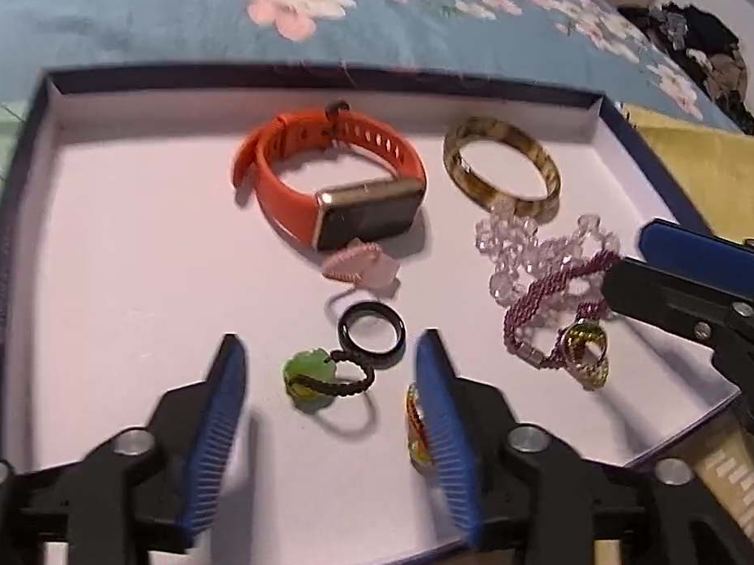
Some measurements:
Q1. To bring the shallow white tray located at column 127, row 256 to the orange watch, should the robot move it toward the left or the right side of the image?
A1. right

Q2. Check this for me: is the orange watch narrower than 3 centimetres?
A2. No

